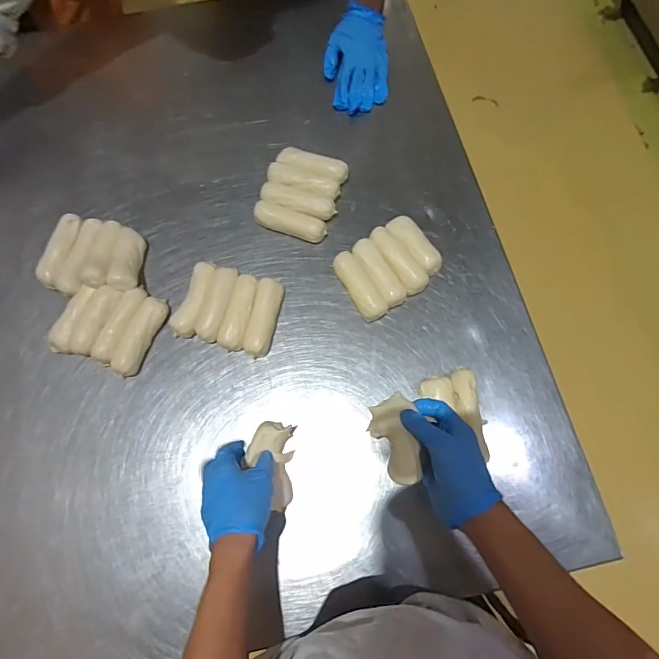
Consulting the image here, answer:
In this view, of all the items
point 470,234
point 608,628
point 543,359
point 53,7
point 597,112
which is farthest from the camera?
point 597,112

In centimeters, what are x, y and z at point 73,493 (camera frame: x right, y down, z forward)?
(-32.6, 20.9, 53.2)

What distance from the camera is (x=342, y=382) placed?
571mm

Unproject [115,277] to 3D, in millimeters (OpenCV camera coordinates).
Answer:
(-294, -72, 573)

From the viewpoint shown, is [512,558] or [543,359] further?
[543,359]

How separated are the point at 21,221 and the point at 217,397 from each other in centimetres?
50.5

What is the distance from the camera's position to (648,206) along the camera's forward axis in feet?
5.86

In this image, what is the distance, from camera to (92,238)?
1.980 feet

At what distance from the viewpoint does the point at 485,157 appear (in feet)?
6.81

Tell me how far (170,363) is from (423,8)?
215.7 cm

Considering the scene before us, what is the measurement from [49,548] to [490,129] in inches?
87.42

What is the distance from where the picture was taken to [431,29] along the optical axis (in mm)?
1964

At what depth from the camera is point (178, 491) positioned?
20.94 inches

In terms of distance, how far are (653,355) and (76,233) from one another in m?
2.22

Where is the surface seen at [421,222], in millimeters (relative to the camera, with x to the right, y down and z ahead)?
(141, -164, 635)

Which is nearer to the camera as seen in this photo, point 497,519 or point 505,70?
point 497,519

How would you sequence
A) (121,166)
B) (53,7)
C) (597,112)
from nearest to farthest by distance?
(121,166)
(53,7)
(597,112)

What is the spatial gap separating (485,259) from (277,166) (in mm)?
341

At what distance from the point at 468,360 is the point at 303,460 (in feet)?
0.85

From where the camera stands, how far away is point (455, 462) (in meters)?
0.41

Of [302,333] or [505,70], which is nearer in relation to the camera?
[302,333]

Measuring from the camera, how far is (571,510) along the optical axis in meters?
0.51

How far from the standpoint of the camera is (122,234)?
609mm
